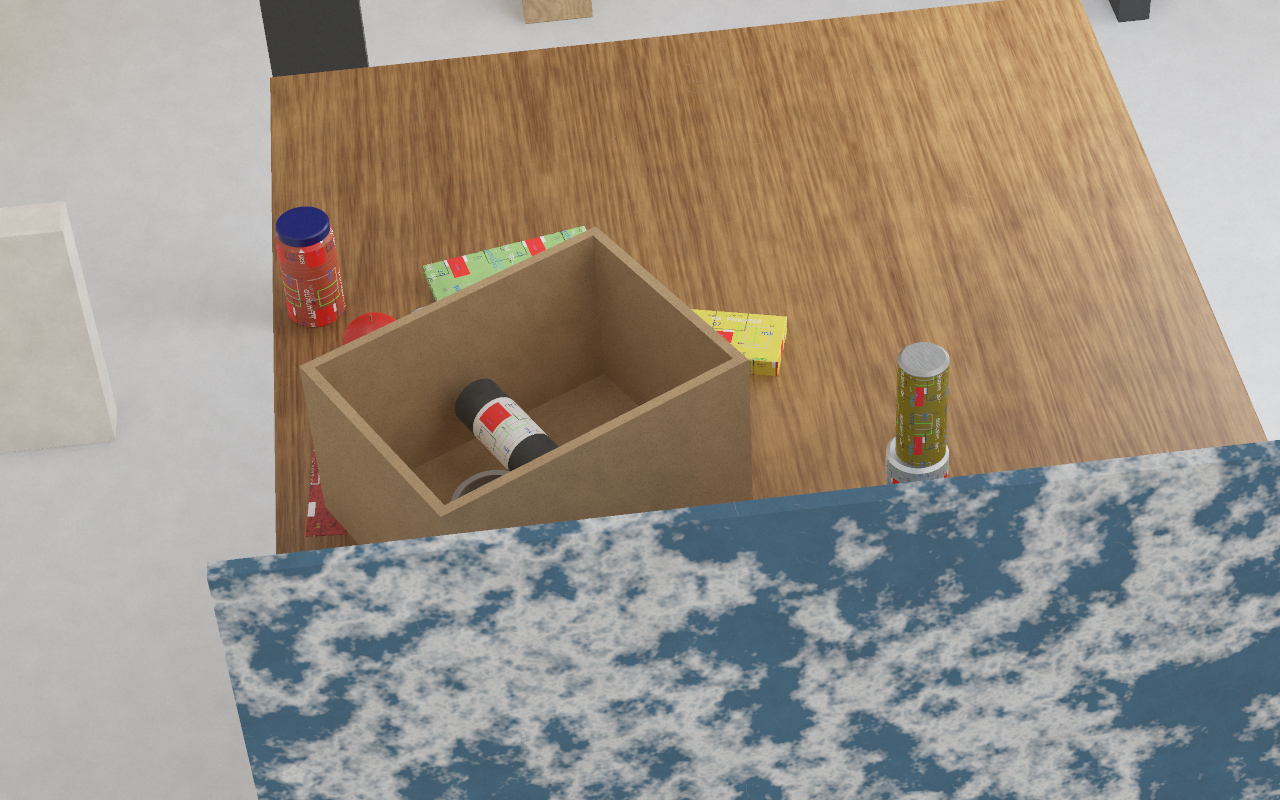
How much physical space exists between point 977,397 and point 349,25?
155.8 centimetres

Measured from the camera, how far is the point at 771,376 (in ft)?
10.475

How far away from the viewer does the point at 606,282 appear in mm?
3084

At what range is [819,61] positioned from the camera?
367.6 cm

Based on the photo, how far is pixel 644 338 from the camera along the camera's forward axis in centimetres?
306.1

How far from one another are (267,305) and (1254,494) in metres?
2.608

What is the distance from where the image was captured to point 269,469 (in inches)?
175.10

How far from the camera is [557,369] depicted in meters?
3.151

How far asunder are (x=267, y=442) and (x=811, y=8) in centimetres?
159.8

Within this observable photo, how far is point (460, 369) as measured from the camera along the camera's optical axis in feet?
10.010

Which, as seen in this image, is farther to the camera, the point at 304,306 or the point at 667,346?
the point at 304,306

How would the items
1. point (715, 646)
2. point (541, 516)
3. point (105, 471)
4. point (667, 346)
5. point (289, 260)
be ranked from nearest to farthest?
point (715, 646), point (541, 516), point (667, 346), point (289, 260), point (105, 471)

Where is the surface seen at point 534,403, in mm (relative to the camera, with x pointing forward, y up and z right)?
(3160, -4, -127)

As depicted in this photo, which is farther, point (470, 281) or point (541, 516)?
point (470, 281)

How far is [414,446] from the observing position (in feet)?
10.094

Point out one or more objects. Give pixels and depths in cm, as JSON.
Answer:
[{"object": "jar", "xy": [309, 267], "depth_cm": 323.1}]

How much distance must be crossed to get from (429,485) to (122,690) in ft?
3.985

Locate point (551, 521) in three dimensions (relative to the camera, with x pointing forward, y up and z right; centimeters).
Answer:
(283.7, -13.2, -9.6)
